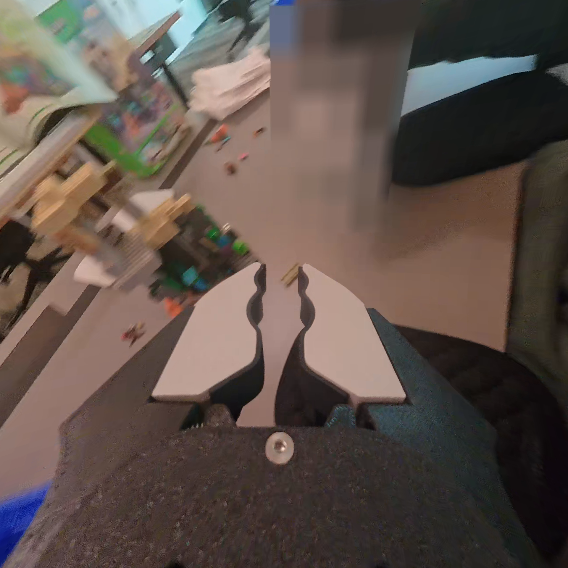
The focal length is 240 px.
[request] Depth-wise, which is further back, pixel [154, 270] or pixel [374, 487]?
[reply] Pixel [154, 270] is the more distant one.
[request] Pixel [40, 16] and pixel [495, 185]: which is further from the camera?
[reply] Pixel [40, 16] is further away.
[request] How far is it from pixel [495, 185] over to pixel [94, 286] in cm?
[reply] ~61.4 cm
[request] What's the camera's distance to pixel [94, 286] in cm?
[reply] Roughly 44.6 cm.
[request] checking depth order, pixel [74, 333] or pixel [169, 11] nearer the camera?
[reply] Pixel [74, 333], by the look of it.
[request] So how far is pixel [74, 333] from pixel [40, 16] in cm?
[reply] 52.8 cm
